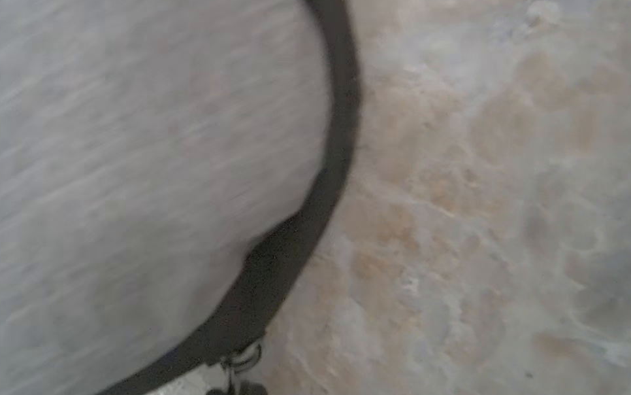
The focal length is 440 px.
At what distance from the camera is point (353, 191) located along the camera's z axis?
10.4 cm

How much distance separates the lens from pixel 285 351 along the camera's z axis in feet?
0.352

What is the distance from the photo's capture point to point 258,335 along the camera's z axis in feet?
0.339

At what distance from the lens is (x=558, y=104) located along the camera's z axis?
10.7 centimetres

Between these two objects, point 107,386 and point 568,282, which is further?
point 568,282

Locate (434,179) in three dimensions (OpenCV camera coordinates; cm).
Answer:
(2.6, -0.4, 10.6)

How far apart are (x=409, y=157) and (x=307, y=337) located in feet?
0.148

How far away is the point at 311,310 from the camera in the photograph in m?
0.107

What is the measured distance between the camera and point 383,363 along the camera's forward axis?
0.109 meters

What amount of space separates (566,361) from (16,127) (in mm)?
123

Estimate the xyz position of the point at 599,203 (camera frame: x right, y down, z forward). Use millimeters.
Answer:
(61, 0, 110)

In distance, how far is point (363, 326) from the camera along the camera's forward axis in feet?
0.355

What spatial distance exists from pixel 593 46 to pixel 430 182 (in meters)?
0.045

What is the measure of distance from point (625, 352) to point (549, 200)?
0.113 ft

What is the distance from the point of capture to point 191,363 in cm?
9.6

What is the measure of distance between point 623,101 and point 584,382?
0.058 m

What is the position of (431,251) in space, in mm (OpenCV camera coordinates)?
(25, 11, 108)

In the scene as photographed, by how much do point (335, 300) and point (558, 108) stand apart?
0.064 metres

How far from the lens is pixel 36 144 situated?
0.230 feet
